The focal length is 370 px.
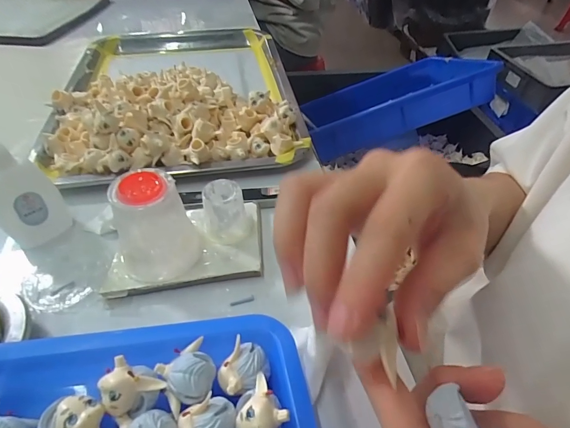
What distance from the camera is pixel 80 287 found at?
255 mm

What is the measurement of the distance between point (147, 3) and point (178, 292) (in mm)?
779

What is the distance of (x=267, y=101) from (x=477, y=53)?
214.8cm

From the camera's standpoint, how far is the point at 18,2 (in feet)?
2.39

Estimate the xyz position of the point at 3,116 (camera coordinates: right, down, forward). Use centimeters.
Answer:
(-65.9, -22.8, 86.3)

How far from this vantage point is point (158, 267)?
258 mm

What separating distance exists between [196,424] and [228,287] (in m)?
0.10

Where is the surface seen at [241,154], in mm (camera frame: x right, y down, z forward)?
(-40, -55, 340)

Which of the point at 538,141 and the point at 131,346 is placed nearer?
the point at 131,346

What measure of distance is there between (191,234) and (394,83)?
2.207ft

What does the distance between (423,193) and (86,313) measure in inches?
8.82

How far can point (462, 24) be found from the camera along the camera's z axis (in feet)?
7.86

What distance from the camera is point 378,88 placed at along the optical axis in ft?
2.62

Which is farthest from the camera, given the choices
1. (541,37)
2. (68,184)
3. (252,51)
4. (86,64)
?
(541,37)

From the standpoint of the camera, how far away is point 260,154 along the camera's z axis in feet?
1.15

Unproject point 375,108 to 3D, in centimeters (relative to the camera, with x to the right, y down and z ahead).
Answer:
(14.7, -17.1, 60.0)

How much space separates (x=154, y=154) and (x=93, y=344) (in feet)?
0.61

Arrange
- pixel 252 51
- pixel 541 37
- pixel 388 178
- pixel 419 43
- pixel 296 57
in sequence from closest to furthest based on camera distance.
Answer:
pixel 388 178 → pixel 252 51 → pixel 296 57 → pixel 541 37 → pixel 419 43

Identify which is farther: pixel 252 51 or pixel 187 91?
pixel 252 51

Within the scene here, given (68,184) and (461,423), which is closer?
(461,423)

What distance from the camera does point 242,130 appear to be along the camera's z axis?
0.37 m

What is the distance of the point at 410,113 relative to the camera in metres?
0.61

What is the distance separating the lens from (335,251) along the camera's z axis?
13.6cm
